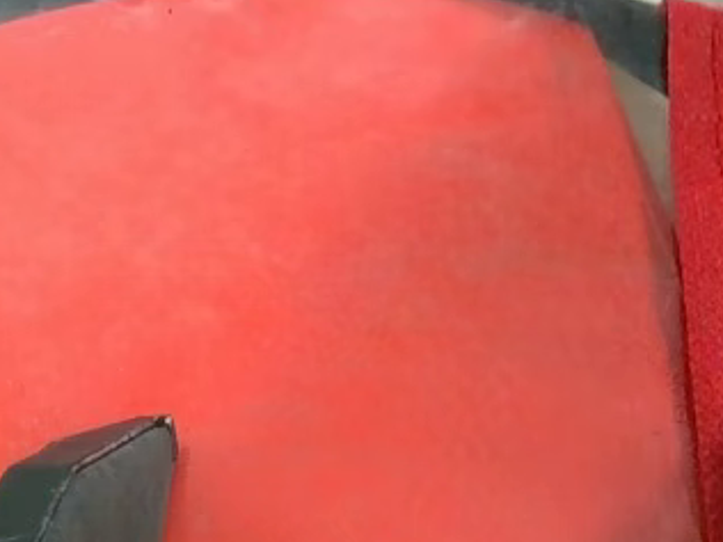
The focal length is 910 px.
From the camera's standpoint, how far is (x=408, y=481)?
0.105 m

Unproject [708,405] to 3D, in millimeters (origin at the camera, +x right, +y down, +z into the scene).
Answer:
(43, 17, 109)

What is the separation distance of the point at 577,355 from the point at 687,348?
1.4cm

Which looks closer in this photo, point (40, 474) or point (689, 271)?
point (40, 474)

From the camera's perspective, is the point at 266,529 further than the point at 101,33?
No

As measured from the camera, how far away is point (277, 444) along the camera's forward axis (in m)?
0.107

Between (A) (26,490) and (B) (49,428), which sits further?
(B) (49,428)

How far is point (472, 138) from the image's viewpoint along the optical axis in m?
0.137

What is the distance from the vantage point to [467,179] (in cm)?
13.3

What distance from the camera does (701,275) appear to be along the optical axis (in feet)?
0.388

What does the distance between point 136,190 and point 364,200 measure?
0.105ft

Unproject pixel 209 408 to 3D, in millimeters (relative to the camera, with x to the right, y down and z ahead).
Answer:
(-18, 17, 109)

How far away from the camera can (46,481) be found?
0.078m

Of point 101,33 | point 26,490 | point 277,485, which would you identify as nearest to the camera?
point 26,490

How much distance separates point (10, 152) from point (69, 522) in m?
0.071

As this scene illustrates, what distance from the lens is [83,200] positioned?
4.95 inches

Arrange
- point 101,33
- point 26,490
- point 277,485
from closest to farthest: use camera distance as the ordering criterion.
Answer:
point 26,490
point 277,485
point 101,33

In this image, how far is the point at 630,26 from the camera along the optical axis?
0.489 ft

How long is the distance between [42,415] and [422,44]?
0.272ft

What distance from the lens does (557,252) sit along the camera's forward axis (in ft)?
0.411

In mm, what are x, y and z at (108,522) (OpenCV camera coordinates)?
(-24, 24, 85)

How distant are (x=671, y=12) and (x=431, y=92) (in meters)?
0.041
